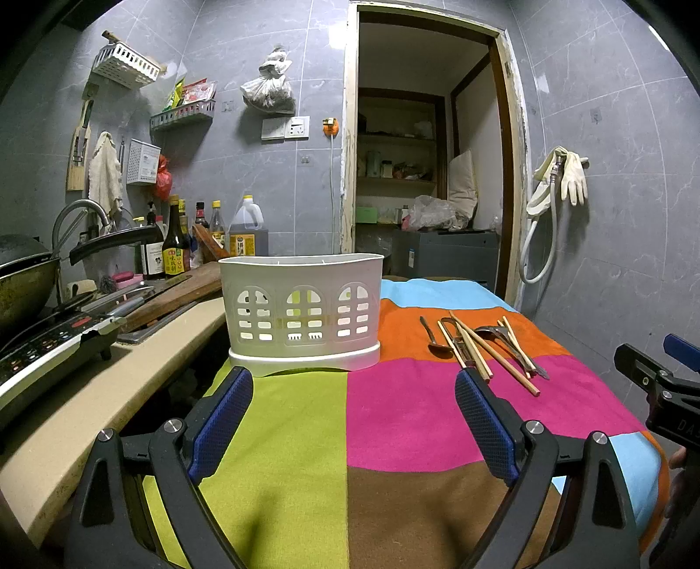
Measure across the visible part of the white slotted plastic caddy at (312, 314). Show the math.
Actual size ≈ 17.4 cm
Endpoints: (226, 317), (378, 312)
Size in pixels = sqrt((378 - 226)^2 + (317 - 312)^2) = 152 px
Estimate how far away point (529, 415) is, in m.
0.198
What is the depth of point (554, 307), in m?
0.856
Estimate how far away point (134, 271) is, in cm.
71.2
